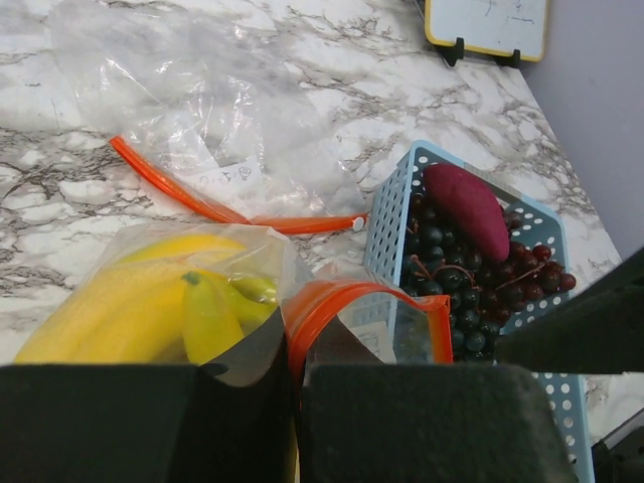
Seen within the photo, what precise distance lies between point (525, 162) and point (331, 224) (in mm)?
398

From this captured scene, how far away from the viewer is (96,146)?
0.333 meters

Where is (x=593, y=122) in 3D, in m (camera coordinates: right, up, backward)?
(0.458, 0.213, -0.668)

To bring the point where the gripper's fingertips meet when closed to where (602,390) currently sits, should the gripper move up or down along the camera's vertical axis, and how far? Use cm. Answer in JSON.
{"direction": "down", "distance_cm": 16.2}

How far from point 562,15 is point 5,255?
2.885 ft

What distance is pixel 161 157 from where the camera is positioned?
32.3 cm

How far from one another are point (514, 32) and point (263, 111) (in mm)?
513

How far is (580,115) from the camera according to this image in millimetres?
685

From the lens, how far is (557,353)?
15.4cm

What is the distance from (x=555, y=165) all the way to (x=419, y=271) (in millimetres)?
452

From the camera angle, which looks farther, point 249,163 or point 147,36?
point 147,36

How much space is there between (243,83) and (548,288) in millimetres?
386

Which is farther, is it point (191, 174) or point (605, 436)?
point (605, 436)

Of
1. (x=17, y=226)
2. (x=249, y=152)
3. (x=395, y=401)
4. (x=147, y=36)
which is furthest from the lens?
(x=147, y=36)

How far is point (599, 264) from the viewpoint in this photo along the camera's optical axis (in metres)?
0.595

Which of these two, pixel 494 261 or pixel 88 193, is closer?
pixel 88 193

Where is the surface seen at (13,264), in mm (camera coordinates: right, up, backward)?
(-221, -12, -276)

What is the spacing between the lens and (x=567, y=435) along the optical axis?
344 mm

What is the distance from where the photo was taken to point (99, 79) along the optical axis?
13.92 inches

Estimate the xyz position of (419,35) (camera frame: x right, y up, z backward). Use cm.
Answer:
(14.9, 33.6, -62.4)

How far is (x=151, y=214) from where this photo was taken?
33.2cm

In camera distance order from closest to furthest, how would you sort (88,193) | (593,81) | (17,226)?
1. (17,226)
2. (88,193)
3. (593,81)

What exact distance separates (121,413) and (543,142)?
76.5 cm

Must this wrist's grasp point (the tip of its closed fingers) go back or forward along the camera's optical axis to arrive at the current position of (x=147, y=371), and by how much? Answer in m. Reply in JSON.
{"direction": "back", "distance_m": 0.116}

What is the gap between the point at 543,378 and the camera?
0.385 m

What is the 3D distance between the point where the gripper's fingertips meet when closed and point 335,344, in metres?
0.061

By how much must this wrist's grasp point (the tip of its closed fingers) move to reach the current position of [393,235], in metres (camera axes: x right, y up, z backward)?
(0.068, 0.028, -0.201)
